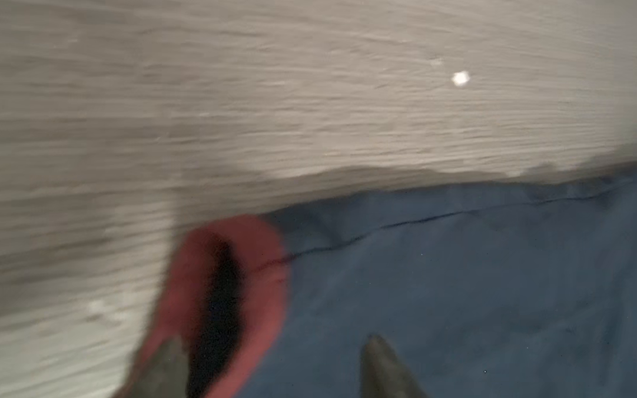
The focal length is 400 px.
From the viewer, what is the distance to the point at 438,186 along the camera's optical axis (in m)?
0.205

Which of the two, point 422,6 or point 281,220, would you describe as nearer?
point 281,220

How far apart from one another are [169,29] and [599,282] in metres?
0.327

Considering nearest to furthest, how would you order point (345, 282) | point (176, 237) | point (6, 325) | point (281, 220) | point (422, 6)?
point (6, 325)
point (176, 237)
point (281, 220)
point (345, 282)
point (422, 6)

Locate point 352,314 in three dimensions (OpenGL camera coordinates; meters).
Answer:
(0.013, -0.043, -0.173)

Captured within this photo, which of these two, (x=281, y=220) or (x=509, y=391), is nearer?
(x=281, y=220)

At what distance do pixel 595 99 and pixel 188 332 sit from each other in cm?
32.9

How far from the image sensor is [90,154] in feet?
0.351

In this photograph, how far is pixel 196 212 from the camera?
0.129 m

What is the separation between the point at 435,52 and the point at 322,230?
0.356ft

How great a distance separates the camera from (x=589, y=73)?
0.312 m

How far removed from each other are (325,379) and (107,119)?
121mm

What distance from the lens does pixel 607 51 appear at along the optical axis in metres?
0.331

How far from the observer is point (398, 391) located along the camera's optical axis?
0.275 feet

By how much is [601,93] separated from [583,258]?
121 mm

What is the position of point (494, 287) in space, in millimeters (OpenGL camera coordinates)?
(91, -41, -234)

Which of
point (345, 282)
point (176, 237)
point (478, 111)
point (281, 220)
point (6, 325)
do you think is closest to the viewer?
point (6, 325)

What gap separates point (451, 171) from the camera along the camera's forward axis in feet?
0.700

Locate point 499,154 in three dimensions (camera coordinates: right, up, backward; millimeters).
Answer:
(100, 26, -240)

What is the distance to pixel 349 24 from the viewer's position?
167 mm

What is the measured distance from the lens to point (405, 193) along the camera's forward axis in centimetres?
19.0

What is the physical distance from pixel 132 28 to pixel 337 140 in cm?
8.8

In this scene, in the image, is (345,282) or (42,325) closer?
(42,325)
